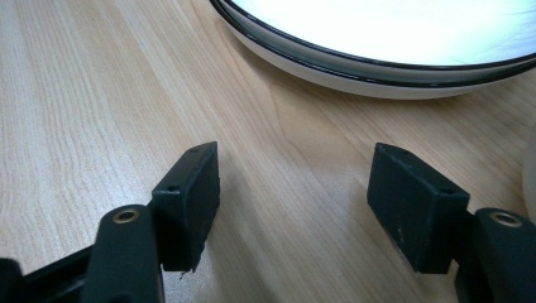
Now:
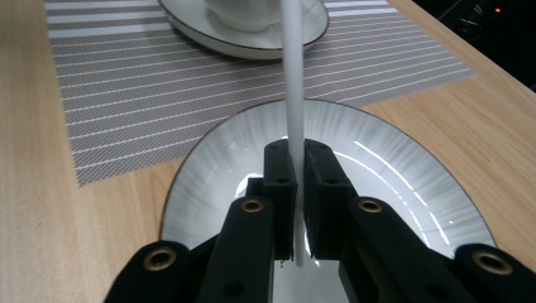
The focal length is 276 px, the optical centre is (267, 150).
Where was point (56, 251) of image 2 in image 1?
[112, 34]
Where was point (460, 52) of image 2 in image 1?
out of view
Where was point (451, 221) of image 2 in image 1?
out of view
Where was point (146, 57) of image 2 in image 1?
out of view
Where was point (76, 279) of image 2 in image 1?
[133, 48]
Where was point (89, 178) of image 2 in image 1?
out of view
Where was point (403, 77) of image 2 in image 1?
out of view
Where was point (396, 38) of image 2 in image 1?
out of view
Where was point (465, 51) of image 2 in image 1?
out of view
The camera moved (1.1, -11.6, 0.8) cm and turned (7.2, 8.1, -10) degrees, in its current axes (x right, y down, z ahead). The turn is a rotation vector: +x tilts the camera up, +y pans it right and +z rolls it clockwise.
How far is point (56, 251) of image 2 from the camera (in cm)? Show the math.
In image 1: (112, 34)
Lens distortion: small
With the camera's turn undone = (112, 34) rotated by (-7.2, -8.1, 10) degrees = (87, 36)
Disparity in y = 36 − 251 = -215 px
Pixels from centre = 36 − 150 = -114 px
Depth = (focal length × move down − pixels from centre × move ahead) / disparity = (276 × (-11.6) − (-114) × 0.8) / (-215) = (-3201.6 − (-91.2)) / (-215) = -3110.4 / (-215) = 14.5 cm
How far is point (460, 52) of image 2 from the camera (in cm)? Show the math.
In image 1: out of view, so can't triangulate
Depth by eye ≈ 38.6 cm
